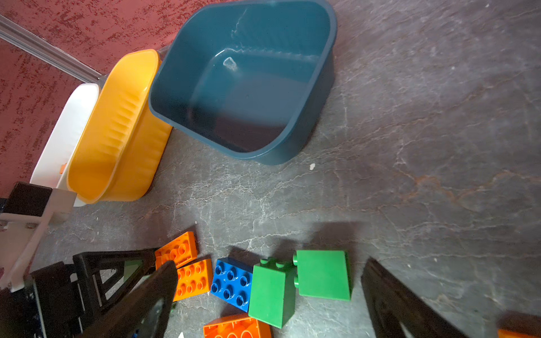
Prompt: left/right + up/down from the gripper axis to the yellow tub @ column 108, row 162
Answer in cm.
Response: The gripper should go 31.3 cm left and 8.1 cm down.

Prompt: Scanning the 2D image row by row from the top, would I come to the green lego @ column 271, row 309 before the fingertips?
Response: No.

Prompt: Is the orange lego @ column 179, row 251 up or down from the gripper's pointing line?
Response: The gripper should go down.

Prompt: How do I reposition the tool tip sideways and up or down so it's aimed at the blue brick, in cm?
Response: That's 3.5 cm left and 10.3 cm down.

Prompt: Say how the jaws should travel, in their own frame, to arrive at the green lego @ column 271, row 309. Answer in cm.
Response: Using the gripper's own axes, the move from the fingertips to the green lego @ column 271, row 309 is 0.5 cm right, 9.0 cm down and 3.1 cm forward.

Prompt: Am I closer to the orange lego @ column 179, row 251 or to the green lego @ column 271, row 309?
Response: Closest is the green lego.

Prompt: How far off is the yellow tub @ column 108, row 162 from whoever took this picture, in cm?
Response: About 37.9 cm.

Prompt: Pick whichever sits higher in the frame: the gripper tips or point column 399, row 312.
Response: In the frame, the gripper tips appear higher than point column 399, row 312.

